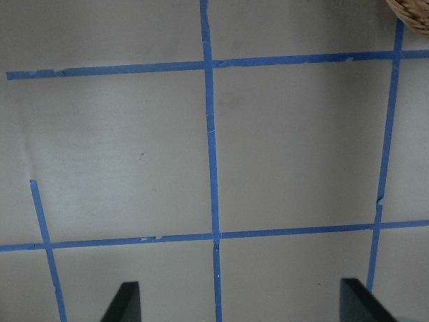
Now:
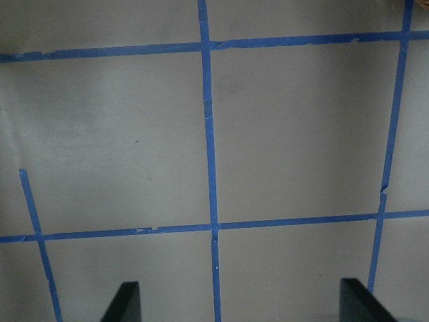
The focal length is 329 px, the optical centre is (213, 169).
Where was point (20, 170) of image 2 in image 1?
[31, 180]
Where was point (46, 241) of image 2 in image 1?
[53, 249]
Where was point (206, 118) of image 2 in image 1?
[209, 132]
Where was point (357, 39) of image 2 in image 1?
[352, 58]
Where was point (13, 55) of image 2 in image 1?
[27, 73]
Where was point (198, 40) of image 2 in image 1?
[202, 59]
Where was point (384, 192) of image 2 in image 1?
[380, 203]
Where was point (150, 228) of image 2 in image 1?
[154, 237]
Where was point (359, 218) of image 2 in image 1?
[356, 228]
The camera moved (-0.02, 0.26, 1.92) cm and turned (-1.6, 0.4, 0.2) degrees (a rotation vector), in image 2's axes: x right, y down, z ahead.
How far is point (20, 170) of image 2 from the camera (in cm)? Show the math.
In image 1: (31, 180)
Lens distortion: small
Without the rotation = (31, 180) rotated by (1.6, -0.4, -0.2) degrees = (28, 171)
Disparity in x = 28 - 20 = 8 px, too small to triangulate
Depth ~ 42.7 cm
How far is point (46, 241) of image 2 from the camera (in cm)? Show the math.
In image 1: (53, 249)
Lens distortion: small
Without the rotation = (53, 249) rotated by (1.6, -0.4, -0.2) degrees = (51, 240)
Disparity in x = 51 - 46 = 5 px, too small to triangulate
Depth ~ 46.4 cm
